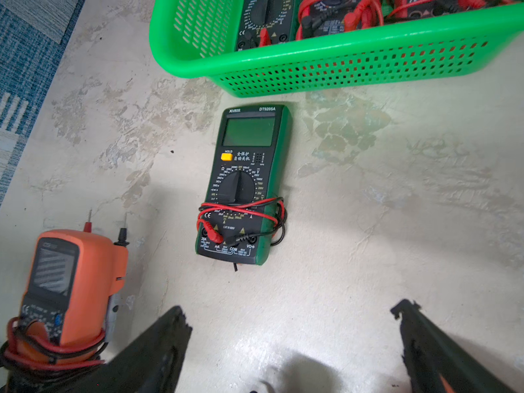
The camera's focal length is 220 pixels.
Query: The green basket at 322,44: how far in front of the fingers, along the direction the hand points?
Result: 5.4 in
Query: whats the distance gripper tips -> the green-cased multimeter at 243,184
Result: 6.6 in
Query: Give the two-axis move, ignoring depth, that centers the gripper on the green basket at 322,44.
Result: 0.9 in to the right, 4.3 in up
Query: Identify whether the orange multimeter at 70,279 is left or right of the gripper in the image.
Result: left
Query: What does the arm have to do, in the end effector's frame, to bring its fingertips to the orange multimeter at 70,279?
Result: 7.8 in to the left, 2.4 in down, 3.1 in forward
